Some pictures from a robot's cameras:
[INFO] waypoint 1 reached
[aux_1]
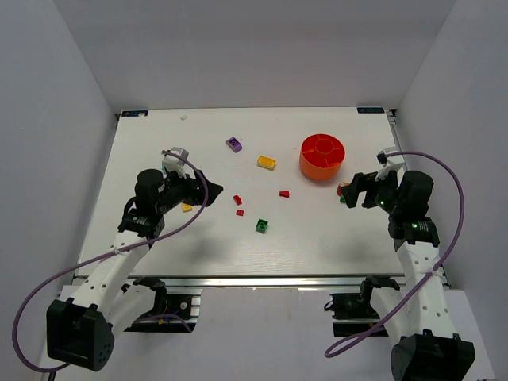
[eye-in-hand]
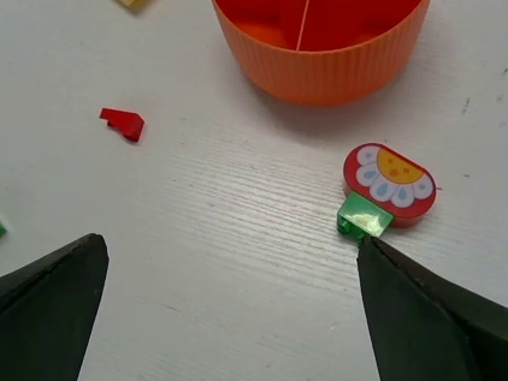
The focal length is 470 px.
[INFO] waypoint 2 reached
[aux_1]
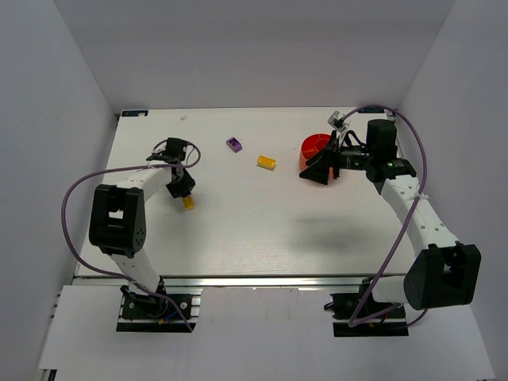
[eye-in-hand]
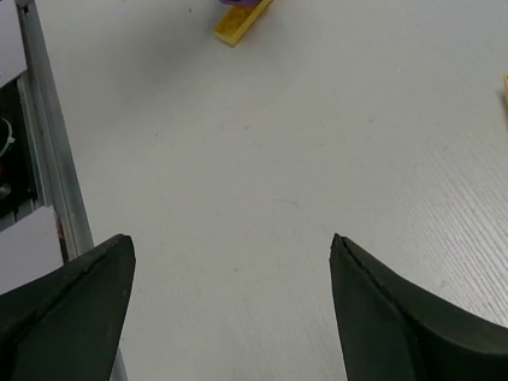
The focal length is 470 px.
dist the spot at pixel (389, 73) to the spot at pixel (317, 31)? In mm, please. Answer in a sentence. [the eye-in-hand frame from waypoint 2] Measured in 3D, the distance from the spot at pixel (389, 73) to the spot at pixel (317, 31) is 96mm.
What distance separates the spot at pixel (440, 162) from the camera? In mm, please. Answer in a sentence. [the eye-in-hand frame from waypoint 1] The distance between the lens and the spot at pixel (440, 162) is 342mm.
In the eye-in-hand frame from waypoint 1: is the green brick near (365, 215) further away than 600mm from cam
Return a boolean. false
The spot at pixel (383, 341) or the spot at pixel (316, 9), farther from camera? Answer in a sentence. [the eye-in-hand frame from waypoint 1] Given the spot at pixel (383, 341) and the spot at pixel (316, 9), the farther one from the lens is the spot at pixel (316, 9).
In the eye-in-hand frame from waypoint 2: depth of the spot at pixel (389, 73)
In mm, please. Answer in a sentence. The spot at pixel (389, 73) has a depth from the camera of 437mm.
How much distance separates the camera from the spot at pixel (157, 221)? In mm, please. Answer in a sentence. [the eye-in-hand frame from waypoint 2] From where the picture was taken, the spot at pixel (157, 221) is about 477mm away.
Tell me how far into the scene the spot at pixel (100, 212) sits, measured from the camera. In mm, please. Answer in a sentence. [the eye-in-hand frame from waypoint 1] Relative to the camera, the spot at pixel (100, 212) sits at a depth of 371mm.
